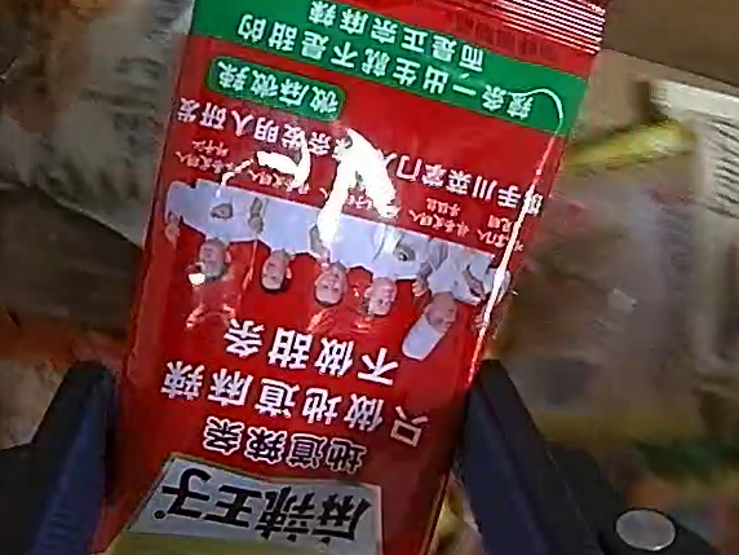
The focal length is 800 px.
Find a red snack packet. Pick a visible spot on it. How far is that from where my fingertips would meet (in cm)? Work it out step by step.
Where the fingertips would meet: at (273, 369), depth ≈ 13.1 cm
Red snack packet: at (379, 92), depth ≈ 10.1 cm
Ahead = object depth − fingertip depth = 10.1 − 13.1 = -3.0 cm
Right of the fingertips ≈ 1.4 cm
Down from the fingertips ≈ -4.4 cm
Distance = √(ahead² + right² + down²) = √((-3.0)² + 1.4² + (-4.4)²) = 5.5 cm
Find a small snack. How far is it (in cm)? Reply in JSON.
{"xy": [98, 10], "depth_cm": 22.4}
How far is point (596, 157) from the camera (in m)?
0.260
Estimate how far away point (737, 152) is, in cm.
26.7
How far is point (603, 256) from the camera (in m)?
0.244
